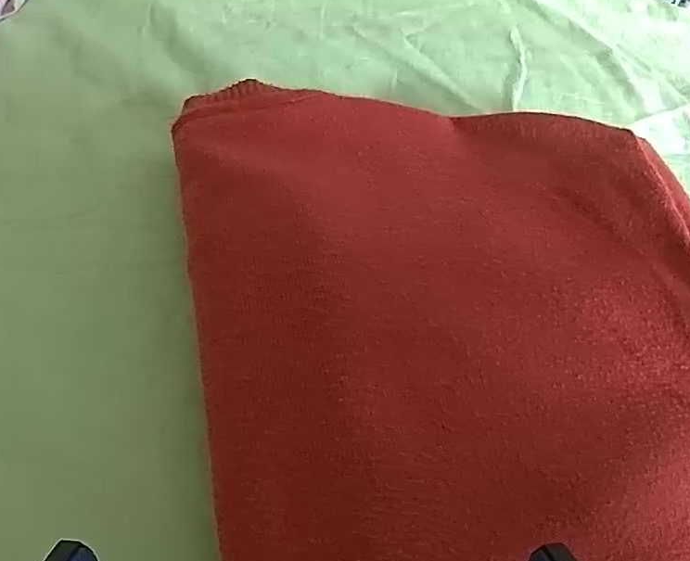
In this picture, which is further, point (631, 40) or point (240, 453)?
point (631, 40)

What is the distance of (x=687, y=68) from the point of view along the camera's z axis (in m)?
0.37

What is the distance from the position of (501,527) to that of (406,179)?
14.4 cm

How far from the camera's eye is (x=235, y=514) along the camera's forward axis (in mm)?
155

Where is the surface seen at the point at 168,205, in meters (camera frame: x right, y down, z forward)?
(-0.086, -0.039, 0.274)

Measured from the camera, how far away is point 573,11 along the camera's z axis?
0.38 m

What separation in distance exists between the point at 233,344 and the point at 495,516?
0.10 metres

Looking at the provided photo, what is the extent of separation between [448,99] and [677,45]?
0.23 m

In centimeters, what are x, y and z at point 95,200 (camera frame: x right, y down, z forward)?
(-12.7, -4.5, 27.7)

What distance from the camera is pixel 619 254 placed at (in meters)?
0.22

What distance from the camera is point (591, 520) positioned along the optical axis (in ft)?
0.51

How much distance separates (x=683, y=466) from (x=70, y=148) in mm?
336

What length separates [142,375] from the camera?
216 millimetres

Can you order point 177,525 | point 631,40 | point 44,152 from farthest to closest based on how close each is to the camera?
point 631,40 > point 44,152 > point 177,525

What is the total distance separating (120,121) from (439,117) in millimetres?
179

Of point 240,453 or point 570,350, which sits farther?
point 570,350

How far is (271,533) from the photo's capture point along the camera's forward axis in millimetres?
151

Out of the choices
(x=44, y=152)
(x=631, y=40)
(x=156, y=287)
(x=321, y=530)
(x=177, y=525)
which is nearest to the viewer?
(x=321, y=530)

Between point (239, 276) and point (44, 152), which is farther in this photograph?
point (44, 152)

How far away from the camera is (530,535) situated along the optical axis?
5.98 inches

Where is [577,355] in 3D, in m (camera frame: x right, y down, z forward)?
(0.082, 0.024, 0.190)

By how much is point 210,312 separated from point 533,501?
123 mm

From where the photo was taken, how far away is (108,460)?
193 millimetres
